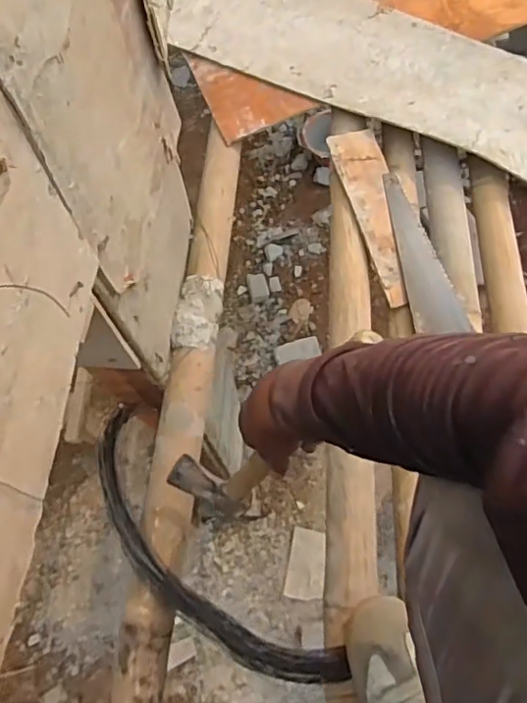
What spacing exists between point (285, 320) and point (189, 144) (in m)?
1.678

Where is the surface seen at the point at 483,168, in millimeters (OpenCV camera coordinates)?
(353, -294, 850)

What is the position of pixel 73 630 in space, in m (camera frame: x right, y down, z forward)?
(-0.664, 0.931, 2.382)

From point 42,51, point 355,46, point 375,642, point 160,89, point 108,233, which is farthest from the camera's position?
point 355,46

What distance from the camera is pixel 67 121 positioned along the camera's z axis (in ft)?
1.207

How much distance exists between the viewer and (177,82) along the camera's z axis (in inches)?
41.99

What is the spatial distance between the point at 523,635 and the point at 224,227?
65.0 cm

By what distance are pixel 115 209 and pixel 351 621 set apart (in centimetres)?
50.8

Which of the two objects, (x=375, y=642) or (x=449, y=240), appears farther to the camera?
(x=449, y=240)

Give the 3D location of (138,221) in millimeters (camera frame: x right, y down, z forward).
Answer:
(-127, -137, 575)

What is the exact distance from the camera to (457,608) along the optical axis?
390 mm

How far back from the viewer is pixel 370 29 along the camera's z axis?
0.906 metres

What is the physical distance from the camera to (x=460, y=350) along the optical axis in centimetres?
35.9

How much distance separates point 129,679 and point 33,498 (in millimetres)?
386

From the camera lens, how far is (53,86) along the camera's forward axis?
34.1cm

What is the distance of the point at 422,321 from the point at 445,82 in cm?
42.3

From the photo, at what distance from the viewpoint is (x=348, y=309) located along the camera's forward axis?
80.6cm

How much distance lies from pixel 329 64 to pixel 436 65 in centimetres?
18.5

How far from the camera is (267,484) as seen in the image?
2525 mm

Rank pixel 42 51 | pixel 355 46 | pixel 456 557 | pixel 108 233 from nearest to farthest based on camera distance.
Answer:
pixel 42 51 < pixel 456 557 < pixel 108 233 < pixel 355 46

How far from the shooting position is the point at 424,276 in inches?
31.29

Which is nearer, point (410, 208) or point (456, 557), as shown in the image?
point (456, 557)

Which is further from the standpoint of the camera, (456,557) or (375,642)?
(375,642)
